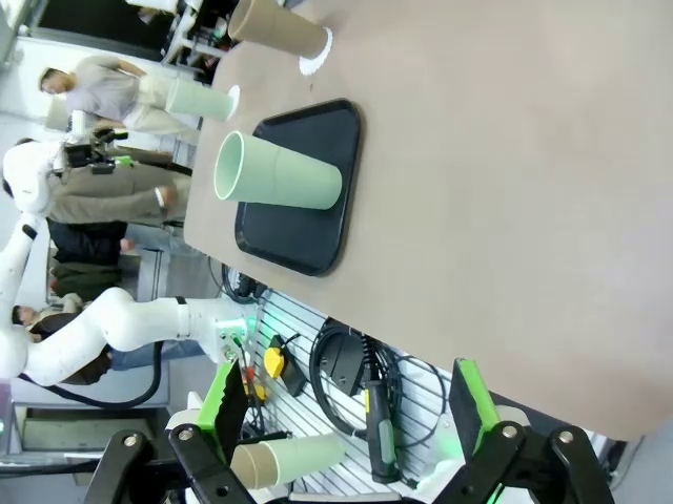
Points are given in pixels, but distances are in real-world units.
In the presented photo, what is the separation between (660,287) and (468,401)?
0.24 meters

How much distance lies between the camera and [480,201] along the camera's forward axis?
36.1 cm

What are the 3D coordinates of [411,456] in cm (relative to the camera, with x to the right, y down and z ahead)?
(12.2, 32.2, 56.9)

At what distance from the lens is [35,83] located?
2.86m

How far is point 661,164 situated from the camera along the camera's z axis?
0.22 m

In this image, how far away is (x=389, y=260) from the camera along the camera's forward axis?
45.2 cm

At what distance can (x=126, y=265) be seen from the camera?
3.89 m

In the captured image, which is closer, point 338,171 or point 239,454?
point 338,171

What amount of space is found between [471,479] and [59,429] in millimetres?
5972

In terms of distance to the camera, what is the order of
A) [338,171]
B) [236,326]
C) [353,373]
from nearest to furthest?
[338,171], [353,373], [236,326]

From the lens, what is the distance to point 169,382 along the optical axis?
14.479 feet

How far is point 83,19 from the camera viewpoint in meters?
2.96

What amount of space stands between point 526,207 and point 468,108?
131mm

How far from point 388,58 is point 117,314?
779 millimetres

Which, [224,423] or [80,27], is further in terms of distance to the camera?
[80,27]

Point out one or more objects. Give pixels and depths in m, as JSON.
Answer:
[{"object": "tray cup", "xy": [279, 173], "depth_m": 0.454}, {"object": "paper cup", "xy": [285, 458], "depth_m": 0.608}]

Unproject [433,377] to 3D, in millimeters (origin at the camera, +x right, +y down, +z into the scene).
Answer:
(148, 179, 561)

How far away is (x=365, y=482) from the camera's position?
640mm
